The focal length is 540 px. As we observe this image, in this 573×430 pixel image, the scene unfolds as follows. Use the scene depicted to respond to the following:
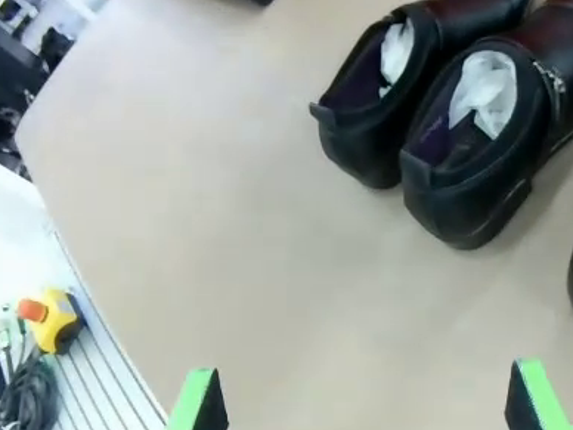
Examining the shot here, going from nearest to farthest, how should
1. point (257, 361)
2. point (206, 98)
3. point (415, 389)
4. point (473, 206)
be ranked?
point (473, 206)
point (415, 389)
point (257, 361)
point (206, 98)

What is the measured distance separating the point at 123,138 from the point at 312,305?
406mm

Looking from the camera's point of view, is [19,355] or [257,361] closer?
[257,361]

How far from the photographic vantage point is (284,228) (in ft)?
1.607

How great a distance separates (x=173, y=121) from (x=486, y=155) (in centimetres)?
43.9

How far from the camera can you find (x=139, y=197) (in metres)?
0.631

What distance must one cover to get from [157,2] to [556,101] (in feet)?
2.333

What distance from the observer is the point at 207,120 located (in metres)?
0.618

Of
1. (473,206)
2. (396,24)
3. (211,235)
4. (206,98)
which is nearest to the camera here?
(473,206)

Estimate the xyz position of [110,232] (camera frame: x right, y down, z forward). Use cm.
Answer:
(-21.9, 2.1, 63.7)

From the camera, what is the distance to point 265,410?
1.392 feet

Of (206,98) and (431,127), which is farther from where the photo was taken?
(206,98)

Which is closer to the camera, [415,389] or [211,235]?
[415,389]

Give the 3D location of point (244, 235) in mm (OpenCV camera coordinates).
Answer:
(-41, 20, 512)

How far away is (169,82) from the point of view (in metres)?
0.701

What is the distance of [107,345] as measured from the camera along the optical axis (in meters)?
0.775

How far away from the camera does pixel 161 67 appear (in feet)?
2.400

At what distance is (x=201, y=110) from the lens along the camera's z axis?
24.92 inches

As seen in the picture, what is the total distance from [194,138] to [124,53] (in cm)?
30.2

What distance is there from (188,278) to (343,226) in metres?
0.176

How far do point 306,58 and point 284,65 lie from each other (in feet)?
0.095

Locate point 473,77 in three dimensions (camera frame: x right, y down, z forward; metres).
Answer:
(0.131, -0.099, 0.355)

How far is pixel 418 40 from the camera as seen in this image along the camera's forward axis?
1.211 feet
